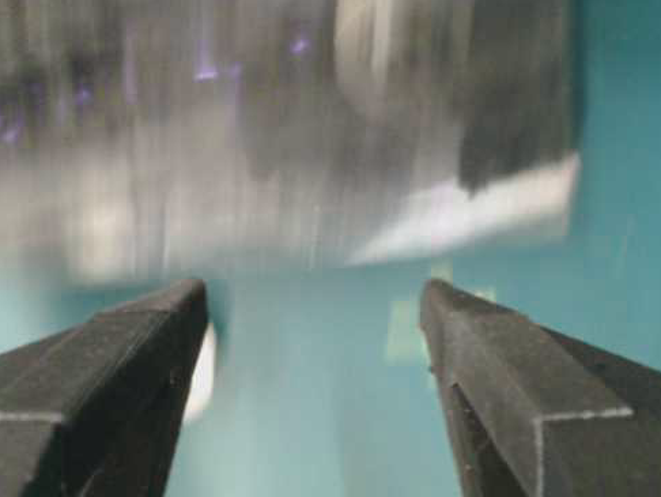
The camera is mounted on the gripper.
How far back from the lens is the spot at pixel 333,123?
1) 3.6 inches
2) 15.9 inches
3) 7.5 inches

3

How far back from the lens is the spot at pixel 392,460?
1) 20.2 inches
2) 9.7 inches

2

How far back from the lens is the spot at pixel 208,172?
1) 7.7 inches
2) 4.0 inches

1

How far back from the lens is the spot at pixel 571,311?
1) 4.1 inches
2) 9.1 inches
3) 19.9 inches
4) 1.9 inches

2

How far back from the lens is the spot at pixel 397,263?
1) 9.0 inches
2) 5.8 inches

1

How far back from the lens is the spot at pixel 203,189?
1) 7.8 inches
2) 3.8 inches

1

